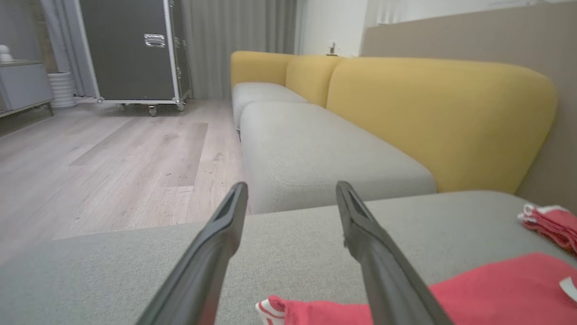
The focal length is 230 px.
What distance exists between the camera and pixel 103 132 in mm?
1791

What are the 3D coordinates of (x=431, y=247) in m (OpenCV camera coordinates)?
(0.221, 0.131, 0.340)

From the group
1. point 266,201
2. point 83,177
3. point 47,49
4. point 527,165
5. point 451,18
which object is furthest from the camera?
point 47,49

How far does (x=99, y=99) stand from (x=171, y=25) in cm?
95.1

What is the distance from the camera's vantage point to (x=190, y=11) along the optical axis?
294.7 centimetres

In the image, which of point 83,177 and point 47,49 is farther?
point 47,49

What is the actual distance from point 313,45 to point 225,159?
1.950 meters

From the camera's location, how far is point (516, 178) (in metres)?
0.725

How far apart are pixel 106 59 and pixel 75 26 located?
4.179ft

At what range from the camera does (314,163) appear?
672 mm

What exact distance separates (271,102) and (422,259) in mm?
1341

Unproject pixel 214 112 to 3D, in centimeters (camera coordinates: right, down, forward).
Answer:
(-84.0, -56.1, 259.5)

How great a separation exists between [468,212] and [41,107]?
351.1 centimetres

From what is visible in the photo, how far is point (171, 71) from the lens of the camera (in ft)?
7.113

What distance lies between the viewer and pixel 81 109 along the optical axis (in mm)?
2372

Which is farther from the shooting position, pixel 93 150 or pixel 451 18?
pixel 93 150

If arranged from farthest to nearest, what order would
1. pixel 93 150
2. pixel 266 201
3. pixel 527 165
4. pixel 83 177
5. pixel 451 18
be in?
pixel 93 150
pixel 83 177
pixel 451 18
pixel 527 165
pixel 266 201

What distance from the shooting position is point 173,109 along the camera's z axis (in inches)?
102.41

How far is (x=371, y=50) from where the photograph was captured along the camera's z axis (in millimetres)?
1658

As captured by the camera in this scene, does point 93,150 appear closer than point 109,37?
Yes

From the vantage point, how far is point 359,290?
26.5 cm

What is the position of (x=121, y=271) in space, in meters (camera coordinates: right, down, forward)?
(-0.215, 0.139, 0.280)

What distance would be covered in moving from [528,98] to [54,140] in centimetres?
254.5
